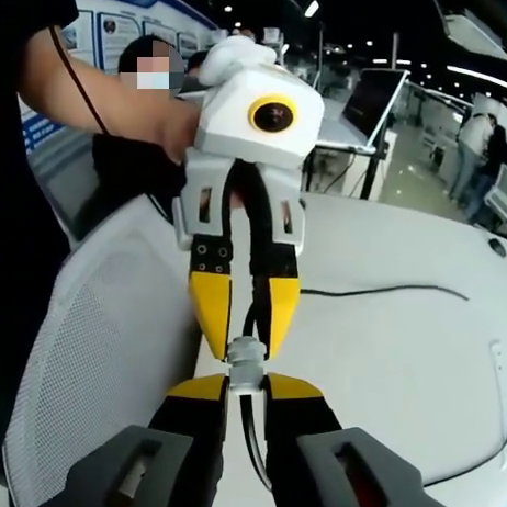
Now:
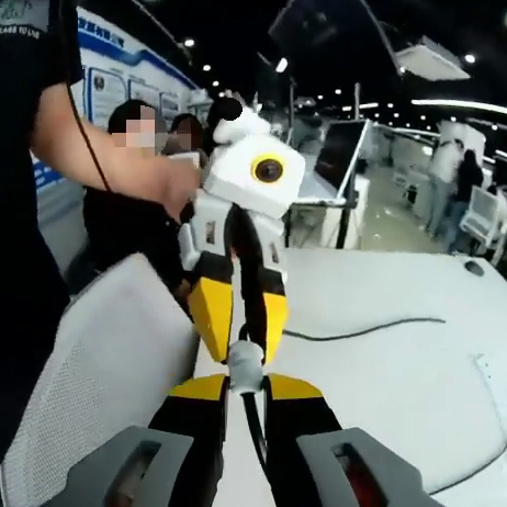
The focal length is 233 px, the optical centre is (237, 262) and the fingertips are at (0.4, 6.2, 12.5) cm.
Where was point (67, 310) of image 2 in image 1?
[65, 262]
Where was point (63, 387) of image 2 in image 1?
[63, 350]
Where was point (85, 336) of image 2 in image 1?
[85, 290]
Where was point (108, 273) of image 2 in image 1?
[110, 219]
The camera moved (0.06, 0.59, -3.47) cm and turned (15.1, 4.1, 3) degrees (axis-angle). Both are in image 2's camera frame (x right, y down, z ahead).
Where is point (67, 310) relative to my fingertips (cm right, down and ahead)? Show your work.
Same point in image 1: (65, 262)
Lens distortion: too large to triangulate
Depth by eye: about 21.4 cm
Right of the camera: about -19.8 cm
Down from the camera: about 5.5 cm
Offset = (right, down, depth) - fingertips = (-19.8, 5.5, 21.4) - (0.4, 6.2, 12.5) = (-20.2, -0.7, 8.9) cm
Is that point where the fingertips would close? no
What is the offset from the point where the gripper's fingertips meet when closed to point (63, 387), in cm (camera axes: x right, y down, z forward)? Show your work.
Same point in image 1: (63, 350)
Lens distortion: too large to triangulate
Depth by eye: about 17.0 cm
Right of the camera: about -18.8 cm
Down from the camera: about 13.5 cm
Offset = (right, down, depth) - fingertips = (-18.8, 13.5, 17.0) - (0.4, 6.2, 12.5) = (-19.2, 7.3, 4.5) cm
Is that point where the fingertips would close? no
